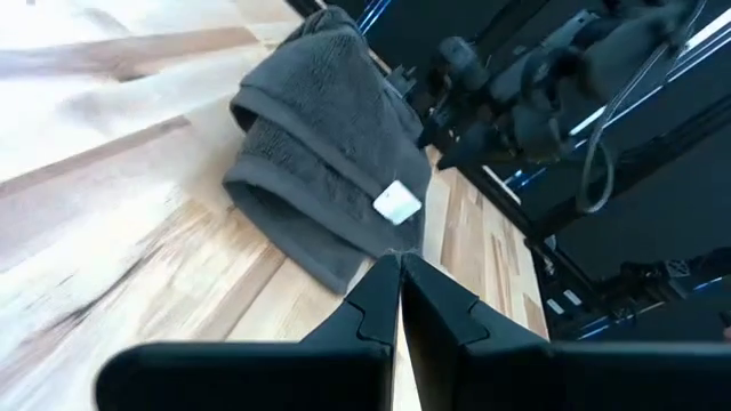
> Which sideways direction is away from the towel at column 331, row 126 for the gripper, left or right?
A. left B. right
B
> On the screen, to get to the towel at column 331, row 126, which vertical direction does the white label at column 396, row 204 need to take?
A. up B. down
A
